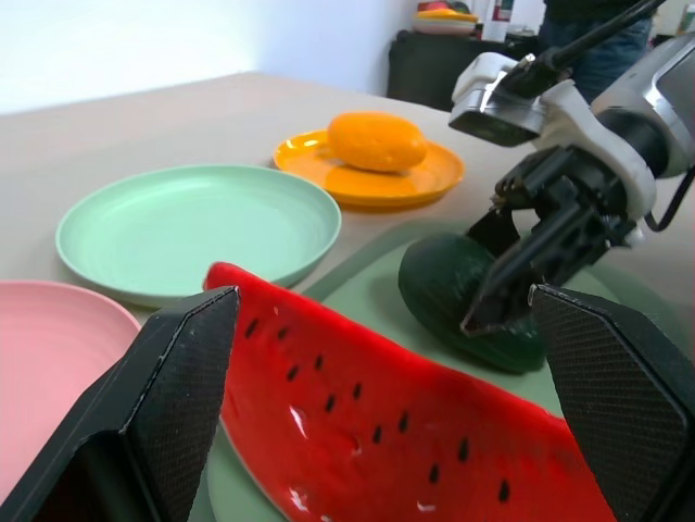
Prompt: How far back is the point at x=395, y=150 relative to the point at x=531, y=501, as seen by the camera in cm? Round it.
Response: approx. 31 centimetres

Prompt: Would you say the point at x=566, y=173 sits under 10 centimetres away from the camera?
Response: no

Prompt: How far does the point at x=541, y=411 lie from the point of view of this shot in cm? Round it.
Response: approx. 11 centimetres

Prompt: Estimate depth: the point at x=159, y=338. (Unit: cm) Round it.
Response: approx. 7 centimetres

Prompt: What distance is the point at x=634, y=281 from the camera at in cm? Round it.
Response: approx. 30 centimetres

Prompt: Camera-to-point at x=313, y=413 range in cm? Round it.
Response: approx. 14 centimetres

